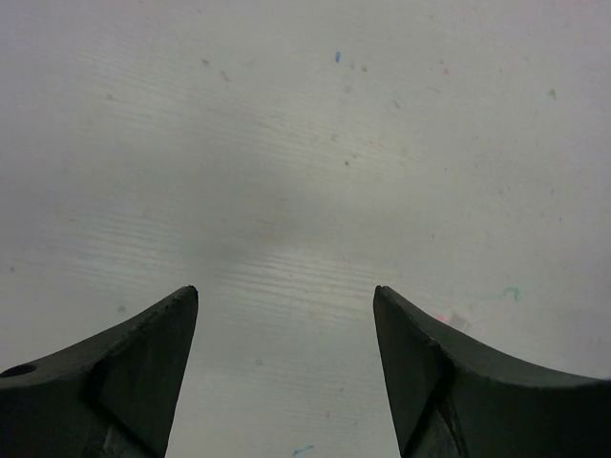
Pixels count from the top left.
[request] Which is the closer of the two, the point at <392, 270> or the point at <452, 435>?
[reply] the point at <452, 435>
[request] How far away from the viewer does the point at <113, 49> sit? A rough figure will do.
[reply] roughly 198 mm
[request] Does the point at <547, 216> lie beyond 100 mm of the camera?
[reply] yep
[request] Estimate the true distance between the point at <263, 344> and the point at <113, 49>. A rough figure will do.
[reply] roughly 195 mm
